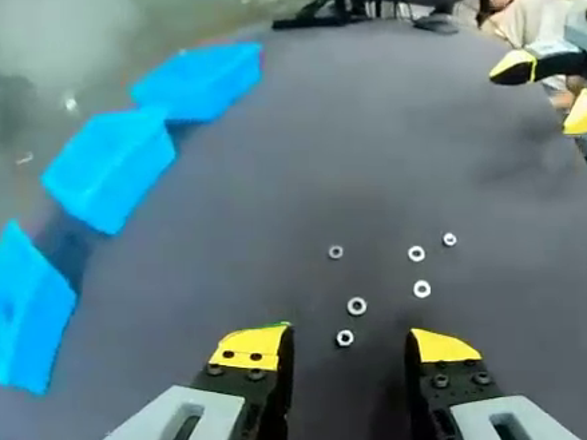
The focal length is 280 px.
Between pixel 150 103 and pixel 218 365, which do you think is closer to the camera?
pixel 218 365

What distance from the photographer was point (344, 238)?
0.574 feet

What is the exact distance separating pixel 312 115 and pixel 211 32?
53.1 cm

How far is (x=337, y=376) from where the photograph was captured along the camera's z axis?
12.5 cm

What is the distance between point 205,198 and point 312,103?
0.154m

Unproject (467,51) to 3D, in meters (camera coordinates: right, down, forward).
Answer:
(0.283, -0.294, 0.356)

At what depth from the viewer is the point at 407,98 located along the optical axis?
0.269 meters

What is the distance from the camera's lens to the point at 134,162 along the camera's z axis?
22.5cm

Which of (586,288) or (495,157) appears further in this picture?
(495,157)

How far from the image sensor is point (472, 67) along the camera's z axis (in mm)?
310

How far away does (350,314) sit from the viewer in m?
0.144

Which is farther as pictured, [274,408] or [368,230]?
[368,230]

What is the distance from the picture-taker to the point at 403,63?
0.333 metres

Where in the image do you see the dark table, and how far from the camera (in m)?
[452, 141], 0.214 m

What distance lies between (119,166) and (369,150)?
0.709 ft

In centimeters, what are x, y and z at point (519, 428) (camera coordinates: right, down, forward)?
(4.9, 5.1, 3.7)

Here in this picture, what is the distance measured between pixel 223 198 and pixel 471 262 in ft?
0.597

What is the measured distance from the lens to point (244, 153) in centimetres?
25.2
